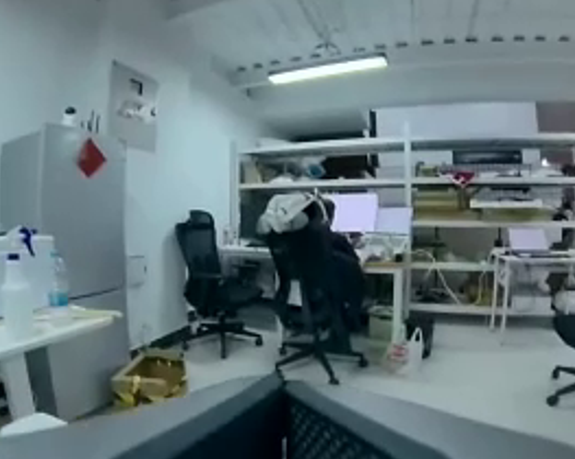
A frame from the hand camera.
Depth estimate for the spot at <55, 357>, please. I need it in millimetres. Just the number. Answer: 1293
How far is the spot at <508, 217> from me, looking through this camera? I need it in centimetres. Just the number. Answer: 270
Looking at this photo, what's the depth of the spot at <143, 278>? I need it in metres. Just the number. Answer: 2.24
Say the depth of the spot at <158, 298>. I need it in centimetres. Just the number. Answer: 241
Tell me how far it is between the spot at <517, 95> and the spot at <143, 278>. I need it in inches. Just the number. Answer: 165
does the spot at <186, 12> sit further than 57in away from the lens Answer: yes
